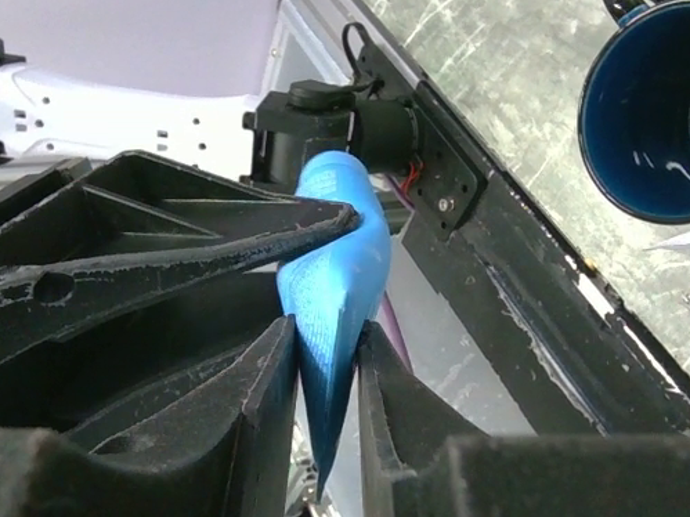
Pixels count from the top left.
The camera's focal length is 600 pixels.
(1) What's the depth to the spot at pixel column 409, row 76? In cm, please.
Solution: 51.3 centimetres
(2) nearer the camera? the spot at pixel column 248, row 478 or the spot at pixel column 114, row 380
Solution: the spot at pixel column 248, row 478
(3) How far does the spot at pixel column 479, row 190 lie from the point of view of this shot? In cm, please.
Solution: 45.6 centimetres
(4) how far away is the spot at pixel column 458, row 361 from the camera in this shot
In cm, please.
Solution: 50.7 centimetres
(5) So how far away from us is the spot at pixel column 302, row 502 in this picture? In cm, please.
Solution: 81.7 centimetres
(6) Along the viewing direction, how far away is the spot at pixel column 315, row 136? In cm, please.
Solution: 43.2 centimetres
